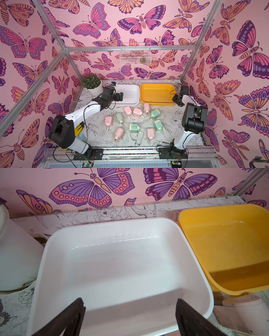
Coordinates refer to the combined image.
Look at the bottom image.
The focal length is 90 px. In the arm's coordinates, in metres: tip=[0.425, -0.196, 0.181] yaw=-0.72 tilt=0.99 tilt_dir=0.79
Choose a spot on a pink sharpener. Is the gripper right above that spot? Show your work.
Pink sharpener: at (240, 303)
Spot straight below the gripper: (124, 306)
Error right in the picture ~ 0.228 m
Error up in the picture ~ 0.003 m
Picture right, in the arm's axes = (cos(yaw), sin(yaw)) = (cos(-0.72), sin(-0.72)) = (0.752, -0.659)
Picture up, in the arm's axes = (-sin(yaw), cos(yaw)) = (0.659, 0.752)
Move = error right * picture right + error up * picture up = 0.228 * (0.752, -0.659) + 0.003 * (0.659, 0.752) = (0.173, -0.148) m
Goal = tip + move = (0.425, -0.196) + (0.173, -0.148) = (0.598, -0.344) m
Distance to move = sqrt(0.173**2 + (-0.148)**2) = 0.228 m
Lined up (within 0.02 m)? 0.228 >= 0.02, so no
